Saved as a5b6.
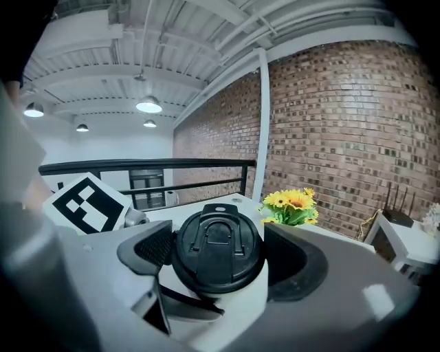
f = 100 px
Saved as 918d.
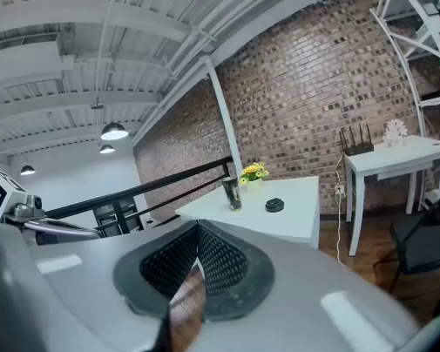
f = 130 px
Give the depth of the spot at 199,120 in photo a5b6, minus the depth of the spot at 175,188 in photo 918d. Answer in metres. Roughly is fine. -0.7 m
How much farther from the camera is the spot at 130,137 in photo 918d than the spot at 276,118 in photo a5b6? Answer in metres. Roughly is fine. 3.5 m
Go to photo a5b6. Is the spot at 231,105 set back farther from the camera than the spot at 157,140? No
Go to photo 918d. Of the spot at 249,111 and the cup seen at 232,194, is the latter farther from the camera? No
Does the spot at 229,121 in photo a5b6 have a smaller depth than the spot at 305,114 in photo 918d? No
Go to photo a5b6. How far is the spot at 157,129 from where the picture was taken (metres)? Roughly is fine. 4.1 m
